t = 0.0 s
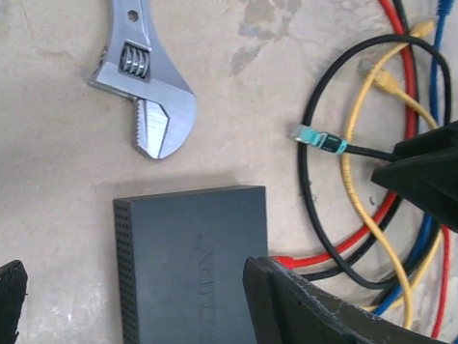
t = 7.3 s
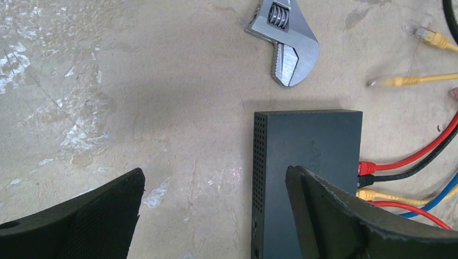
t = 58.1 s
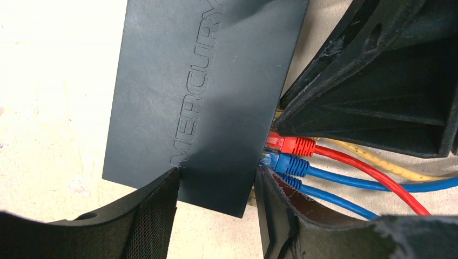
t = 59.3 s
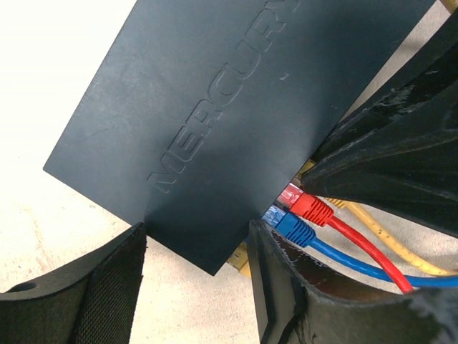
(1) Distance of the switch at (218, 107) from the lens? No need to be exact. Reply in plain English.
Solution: I'd estimate 137 mm.
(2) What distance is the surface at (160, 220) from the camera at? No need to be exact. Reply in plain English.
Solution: Estimated at 148 mm.
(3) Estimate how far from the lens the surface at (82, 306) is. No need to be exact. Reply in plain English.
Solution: It's about 65 mm away.
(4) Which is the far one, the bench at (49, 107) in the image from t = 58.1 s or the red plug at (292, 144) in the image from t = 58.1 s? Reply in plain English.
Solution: Probably the bench.
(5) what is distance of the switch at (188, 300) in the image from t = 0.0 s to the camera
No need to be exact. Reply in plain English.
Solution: Roughly 247 mm.
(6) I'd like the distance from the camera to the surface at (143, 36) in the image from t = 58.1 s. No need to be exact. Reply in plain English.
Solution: Estimated at 132 mm.
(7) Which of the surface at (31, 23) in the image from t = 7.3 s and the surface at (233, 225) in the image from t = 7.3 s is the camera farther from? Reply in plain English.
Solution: The surface at (233, 225) in the image from t = 7.3 s, it's more distant.
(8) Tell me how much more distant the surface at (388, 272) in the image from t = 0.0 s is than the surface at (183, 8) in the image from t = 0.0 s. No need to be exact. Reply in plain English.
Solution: Something like 137 mm.
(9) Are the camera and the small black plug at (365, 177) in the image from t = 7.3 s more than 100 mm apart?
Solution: yes
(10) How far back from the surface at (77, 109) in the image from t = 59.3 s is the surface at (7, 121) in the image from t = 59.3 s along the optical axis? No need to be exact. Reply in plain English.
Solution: Looks like 22 mm.
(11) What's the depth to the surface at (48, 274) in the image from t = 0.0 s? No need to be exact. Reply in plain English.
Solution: The surface at (48, 274) in the image from t = 0.0 s sits about 220 mm away.
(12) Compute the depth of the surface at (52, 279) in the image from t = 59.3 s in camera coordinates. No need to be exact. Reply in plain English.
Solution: About 76 mm.
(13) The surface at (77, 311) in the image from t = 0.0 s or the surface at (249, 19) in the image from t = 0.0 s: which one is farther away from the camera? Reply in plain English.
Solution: The farther one is the surface at (249, 19) in the image from t = 0.0 s.
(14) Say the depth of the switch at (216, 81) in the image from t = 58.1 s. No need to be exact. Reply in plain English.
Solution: 136 mm.
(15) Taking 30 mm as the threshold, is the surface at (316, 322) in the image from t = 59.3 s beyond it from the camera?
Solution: yes
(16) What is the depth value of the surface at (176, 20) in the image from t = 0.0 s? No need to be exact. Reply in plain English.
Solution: Roughly 271 mm from the viewpoint.
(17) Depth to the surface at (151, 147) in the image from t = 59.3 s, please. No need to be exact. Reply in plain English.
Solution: I'd say 140 mm.
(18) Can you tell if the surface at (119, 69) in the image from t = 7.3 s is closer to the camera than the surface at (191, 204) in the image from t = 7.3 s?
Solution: yes
